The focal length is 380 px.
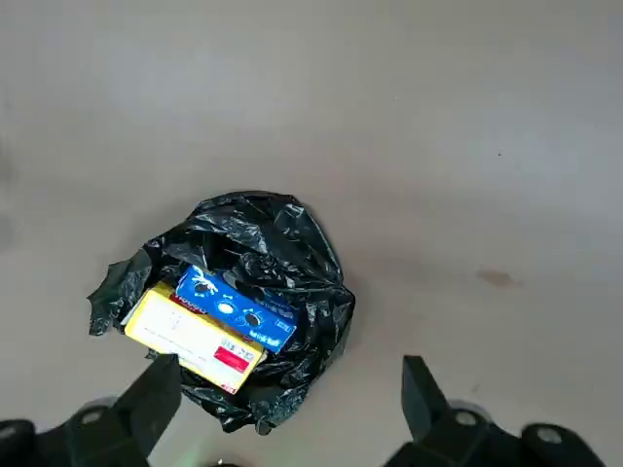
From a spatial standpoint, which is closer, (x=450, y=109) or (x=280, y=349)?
(x=450, y=109)

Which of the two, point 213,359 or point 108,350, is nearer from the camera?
point 213,359

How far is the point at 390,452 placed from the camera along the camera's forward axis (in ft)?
2.238

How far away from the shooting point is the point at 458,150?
1.788ft

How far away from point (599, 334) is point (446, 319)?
25.9 centimetres

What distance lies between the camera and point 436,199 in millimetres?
564

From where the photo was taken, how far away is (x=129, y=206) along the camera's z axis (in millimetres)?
568

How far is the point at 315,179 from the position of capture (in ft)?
1.823

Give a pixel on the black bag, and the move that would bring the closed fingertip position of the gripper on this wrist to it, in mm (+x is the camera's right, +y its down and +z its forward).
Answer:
(293,244), offset (-17, -43, 339)

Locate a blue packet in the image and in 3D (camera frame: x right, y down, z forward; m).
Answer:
(238, 306), at (-0.107, 0.098, 0.545)

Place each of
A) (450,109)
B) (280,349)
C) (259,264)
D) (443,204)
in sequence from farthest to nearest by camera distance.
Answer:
(280,349) → (443,204) → (450,109) → (259,264)

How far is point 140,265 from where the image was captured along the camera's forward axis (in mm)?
552

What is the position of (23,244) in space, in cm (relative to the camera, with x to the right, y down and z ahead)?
(-45.2, 0.9, 58.5)

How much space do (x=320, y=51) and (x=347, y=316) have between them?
36.4 cm

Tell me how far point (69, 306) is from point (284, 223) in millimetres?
394

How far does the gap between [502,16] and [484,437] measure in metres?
0.577

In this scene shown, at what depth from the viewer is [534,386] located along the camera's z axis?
64.5 cm

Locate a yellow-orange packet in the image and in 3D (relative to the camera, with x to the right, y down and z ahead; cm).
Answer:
[196,336], at (-18.1, 15.1, 58.5)

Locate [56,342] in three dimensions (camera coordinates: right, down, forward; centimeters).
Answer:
(-43.1, 17.5, 62.9)

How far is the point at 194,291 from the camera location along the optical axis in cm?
54.1
